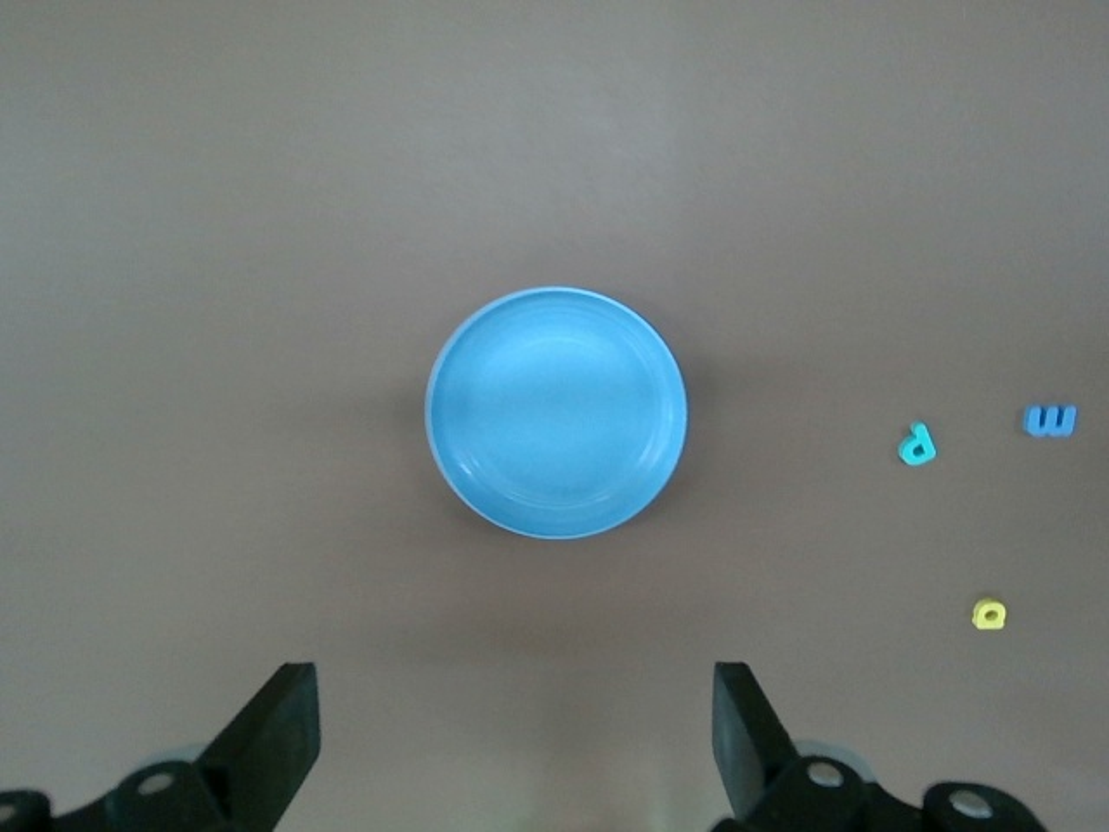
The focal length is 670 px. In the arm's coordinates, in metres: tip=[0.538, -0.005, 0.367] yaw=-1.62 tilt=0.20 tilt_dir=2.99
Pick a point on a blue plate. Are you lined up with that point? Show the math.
Blue plate: pixel (557, 390)
Going straight down, the gripper lands at: (554, 367)
Error right in the picture ≈ 0.001 m
Error up in the picture ≈ -0.018 m
Picture right, in the arm's axes = (cos(yaw), sin(yaw)) = (cos(-1.62), sin(-1.62)) = (-0.049, -0.999)
Picture up, in the arm's axes = (-sin(yaw), cos(yaw)) = (0.999, -0.049)
Move = error right × picture right + error up × picture up = 0.001 × (-0.049, -0.999) + (-0.018) × (0.999, -0.049) = (-0.018, 0.000) m
New position = tip + move = (0.538, -0.005) + (-0.018, 0.000) = (0.520, -0.005) m
Length of the move = √((-0.018)² + 0.000²) = 0.018 m
Lined up (within 0.02 m)? 0.018 < 0.02, so yes
